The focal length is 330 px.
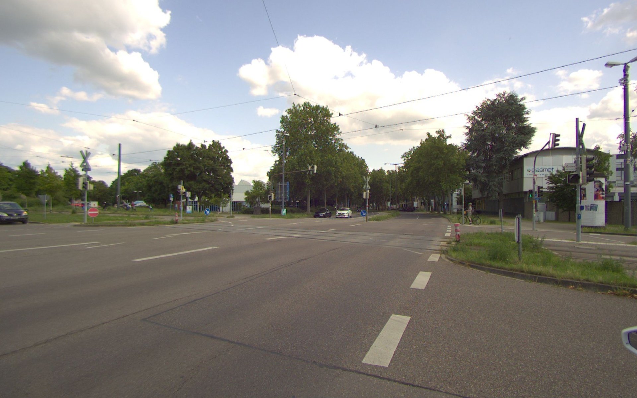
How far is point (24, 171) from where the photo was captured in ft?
153

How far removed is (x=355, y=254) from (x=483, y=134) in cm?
4571

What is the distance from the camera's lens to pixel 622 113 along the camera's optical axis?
68.8 feet

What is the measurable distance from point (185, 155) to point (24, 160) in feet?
71.5

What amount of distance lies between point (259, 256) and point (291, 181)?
4462 centimetres

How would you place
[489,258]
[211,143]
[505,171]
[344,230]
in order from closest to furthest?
1. [489,258]
2. [344,230]
3. [505,171]
4. [211,143]

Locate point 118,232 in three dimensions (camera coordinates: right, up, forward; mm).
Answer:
(-9096, -1371, 14712)

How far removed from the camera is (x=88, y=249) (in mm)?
9613

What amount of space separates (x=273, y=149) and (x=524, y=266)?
5329cm

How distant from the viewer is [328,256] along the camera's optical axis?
8.62 m

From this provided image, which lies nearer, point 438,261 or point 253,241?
point 438,261

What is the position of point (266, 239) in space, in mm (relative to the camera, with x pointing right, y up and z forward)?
(-2075, -1395, 12568)

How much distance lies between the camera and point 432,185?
2756 inches

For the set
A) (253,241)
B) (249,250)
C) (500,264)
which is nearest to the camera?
(500,264)

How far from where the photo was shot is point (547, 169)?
1468 inches

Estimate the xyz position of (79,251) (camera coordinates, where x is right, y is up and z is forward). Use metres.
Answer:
(-6.61, -1.33, 8.95)

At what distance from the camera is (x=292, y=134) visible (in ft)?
173

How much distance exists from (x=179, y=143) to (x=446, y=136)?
4462 cm

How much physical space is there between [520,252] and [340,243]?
17.6 feet

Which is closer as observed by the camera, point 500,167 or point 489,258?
point 489,258

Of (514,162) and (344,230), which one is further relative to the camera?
(514,162)

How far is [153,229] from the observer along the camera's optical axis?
1680cm

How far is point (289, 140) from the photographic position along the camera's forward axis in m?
55.0
